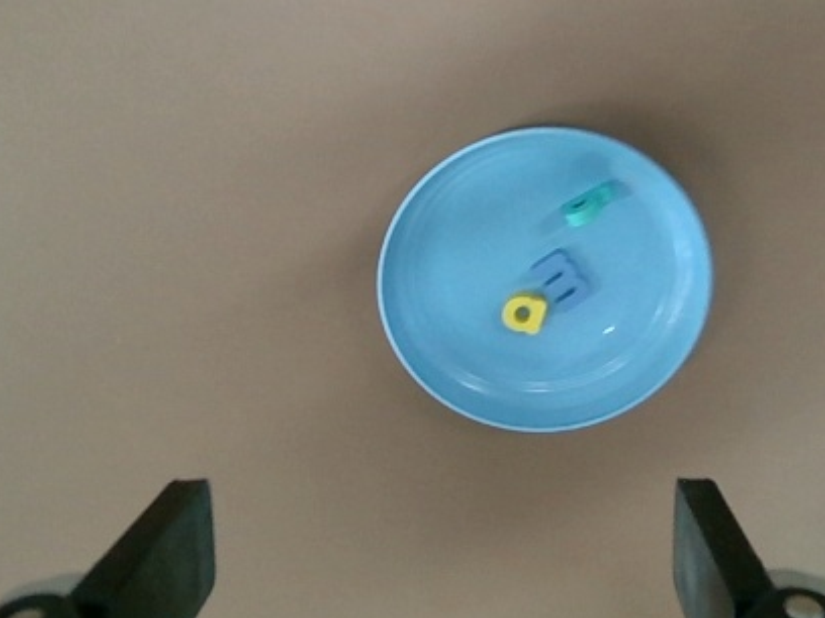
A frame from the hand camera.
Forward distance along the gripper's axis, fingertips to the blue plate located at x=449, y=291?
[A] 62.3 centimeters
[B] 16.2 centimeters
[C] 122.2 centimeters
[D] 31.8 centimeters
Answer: D
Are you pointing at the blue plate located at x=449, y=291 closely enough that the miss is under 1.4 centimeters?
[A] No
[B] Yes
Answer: A
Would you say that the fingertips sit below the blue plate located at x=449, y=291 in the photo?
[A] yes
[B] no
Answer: A
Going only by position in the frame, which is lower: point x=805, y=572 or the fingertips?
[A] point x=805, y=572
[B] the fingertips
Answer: A
